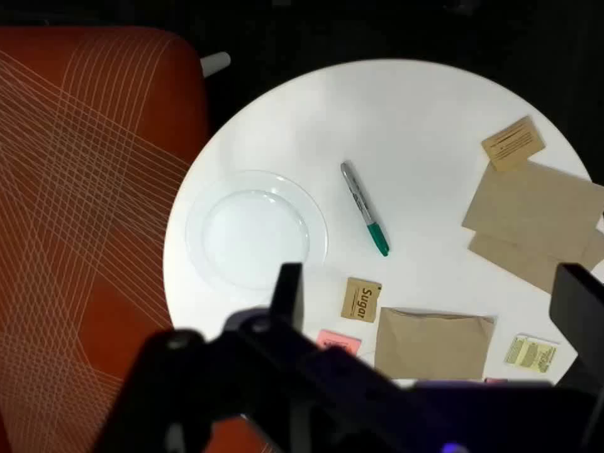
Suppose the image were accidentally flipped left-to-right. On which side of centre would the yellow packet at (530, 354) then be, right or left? left
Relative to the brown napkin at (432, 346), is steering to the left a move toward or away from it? away from
